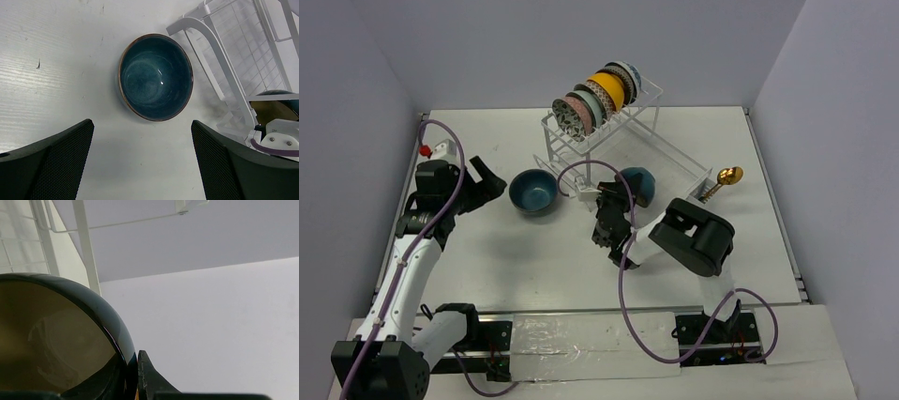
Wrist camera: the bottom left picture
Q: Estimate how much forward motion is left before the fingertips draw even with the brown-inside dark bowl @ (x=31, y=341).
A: The gripper's remaining advance to be level with the brown-inside dark bowl @ (x=31, y=341) is 1.2 cm.
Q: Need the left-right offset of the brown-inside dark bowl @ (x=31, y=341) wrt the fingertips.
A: Measured sideways from the fingers, the position of the brown-inside dark bowl @ (x=31, y=341) is 7.5 cm left.
